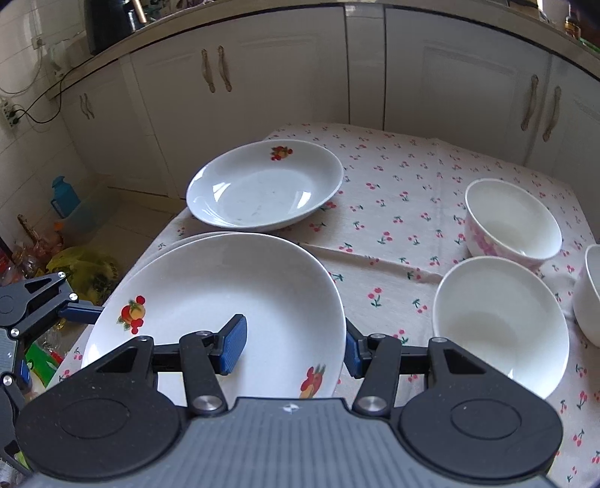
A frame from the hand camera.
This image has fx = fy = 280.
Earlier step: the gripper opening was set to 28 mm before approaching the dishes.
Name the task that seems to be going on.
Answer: Handling plates and bowls
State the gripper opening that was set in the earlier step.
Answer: The gripper opening was set to 28 mm.
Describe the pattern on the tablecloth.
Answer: The tablecloth is pale with small red cherry-like or floral motifs and green stems scattered across it.
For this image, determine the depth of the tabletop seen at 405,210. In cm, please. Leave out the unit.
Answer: 29.2
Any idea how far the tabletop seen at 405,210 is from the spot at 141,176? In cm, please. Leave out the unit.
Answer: 126.9
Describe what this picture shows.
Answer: A gripper reaches over a cloth-covered table holding white plates and bowls, with white cabinets behind it in a kitchen.
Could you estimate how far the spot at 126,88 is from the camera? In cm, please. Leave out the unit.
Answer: 79.3
